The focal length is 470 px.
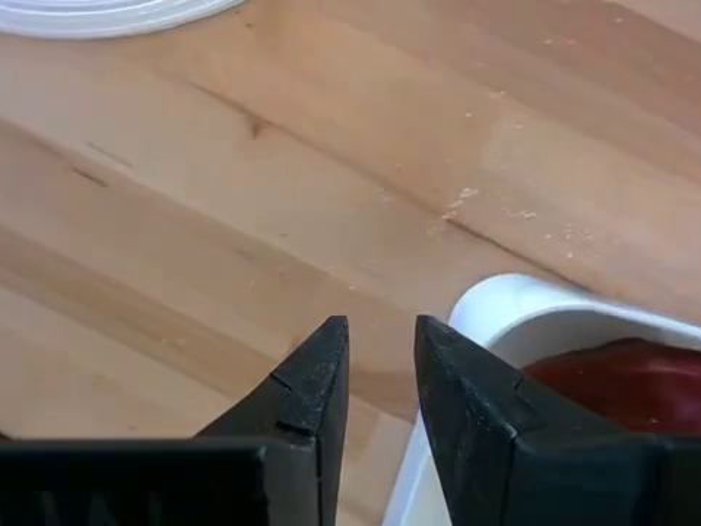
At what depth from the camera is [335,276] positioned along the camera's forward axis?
0.659 feet

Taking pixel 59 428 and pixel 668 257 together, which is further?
pixel 59 428

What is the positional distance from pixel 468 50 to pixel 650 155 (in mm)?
80

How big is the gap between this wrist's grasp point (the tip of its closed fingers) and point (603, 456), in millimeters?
68

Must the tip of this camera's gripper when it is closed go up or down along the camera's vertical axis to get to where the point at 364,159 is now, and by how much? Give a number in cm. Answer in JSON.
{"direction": "up", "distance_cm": 6.0}

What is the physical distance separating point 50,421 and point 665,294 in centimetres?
28.2

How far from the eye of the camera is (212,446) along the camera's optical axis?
0.036 meters

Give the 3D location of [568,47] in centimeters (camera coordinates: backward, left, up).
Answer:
(-17.6, -8.1, 8.0)

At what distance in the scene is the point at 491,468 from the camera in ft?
0.217

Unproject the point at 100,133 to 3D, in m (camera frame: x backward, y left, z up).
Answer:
(-0.198, 0.106, 0.055)

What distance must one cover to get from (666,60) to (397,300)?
133mm

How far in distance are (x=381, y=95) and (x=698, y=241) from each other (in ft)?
0.442

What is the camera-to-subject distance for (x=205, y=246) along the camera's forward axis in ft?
0.667

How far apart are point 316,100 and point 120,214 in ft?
0.320

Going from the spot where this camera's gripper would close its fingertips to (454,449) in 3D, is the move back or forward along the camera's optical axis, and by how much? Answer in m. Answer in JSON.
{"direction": "back", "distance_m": 0.029}

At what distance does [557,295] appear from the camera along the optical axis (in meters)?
0.185

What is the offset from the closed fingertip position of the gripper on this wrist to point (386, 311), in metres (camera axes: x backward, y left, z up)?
(-0.092, -0.006, -0.002)

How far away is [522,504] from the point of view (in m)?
0.058

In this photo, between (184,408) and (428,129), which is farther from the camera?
(184,408)

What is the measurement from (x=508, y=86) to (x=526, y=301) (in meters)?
0.082

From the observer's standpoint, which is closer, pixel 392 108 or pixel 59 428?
pixel 392 108

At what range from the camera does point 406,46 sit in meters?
0.182

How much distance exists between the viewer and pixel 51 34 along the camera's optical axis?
192mm

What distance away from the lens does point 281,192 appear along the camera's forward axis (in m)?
0.197

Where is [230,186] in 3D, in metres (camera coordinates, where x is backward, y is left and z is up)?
(-0.198, 0.050, 0.032)
